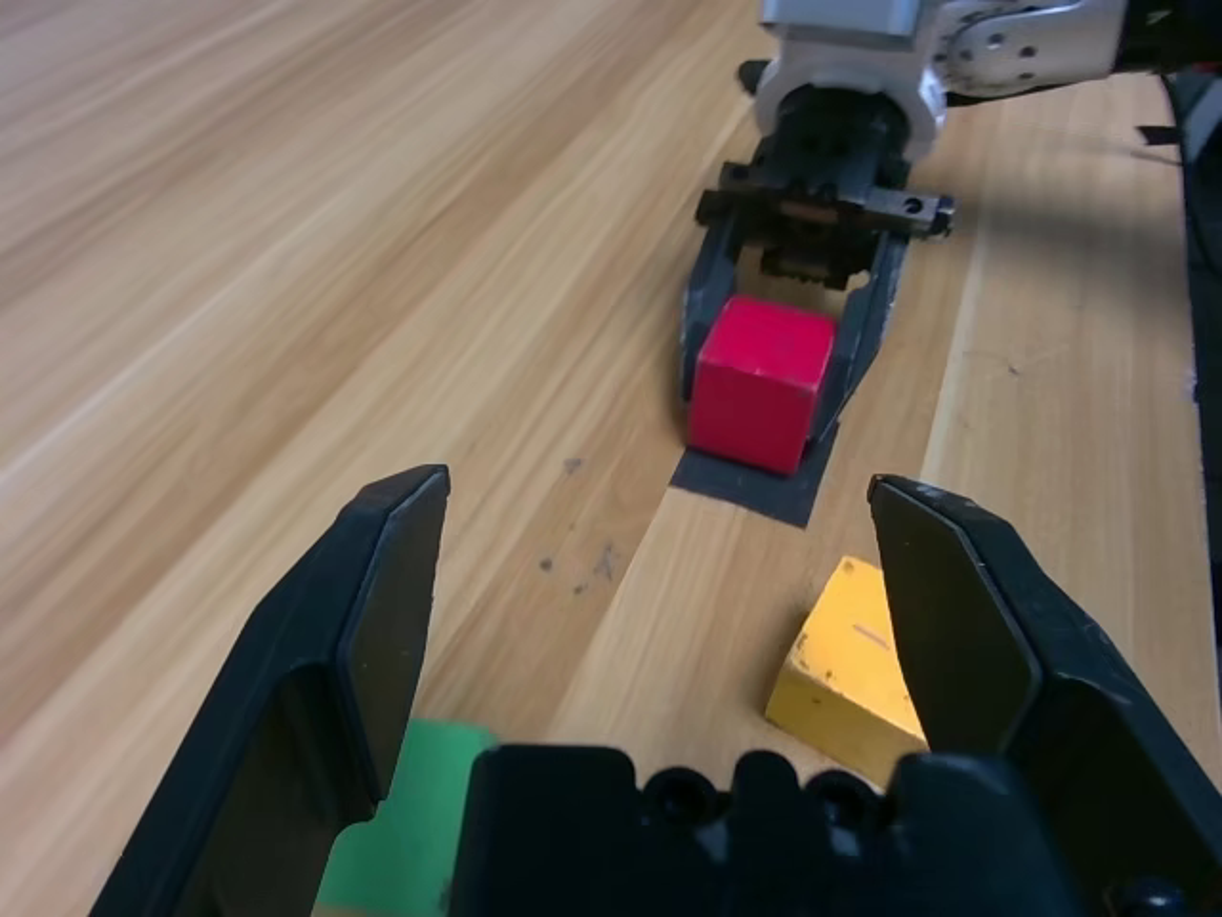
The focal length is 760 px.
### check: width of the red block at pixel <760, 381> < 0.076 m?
Yes

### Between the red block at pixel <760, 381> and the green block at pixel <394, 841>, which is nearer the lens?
green block

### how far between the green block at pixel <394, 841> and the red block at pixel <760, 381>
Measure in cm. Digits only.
16.5

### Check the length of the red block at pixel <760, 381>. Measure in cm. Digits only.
5.6

